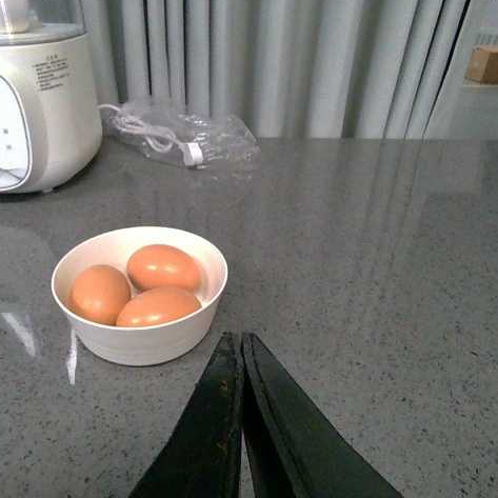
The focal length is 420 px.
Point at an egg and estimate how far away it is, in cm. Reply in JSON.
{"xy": [159, 305], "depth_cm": 25.8}
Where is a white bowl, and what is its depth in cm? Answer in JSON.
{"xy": [145, 345], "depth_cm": 25.0}
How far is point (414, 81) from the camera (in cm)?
63.8
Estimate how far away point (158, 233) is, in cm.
32.7
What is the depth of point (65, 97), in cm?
45.1
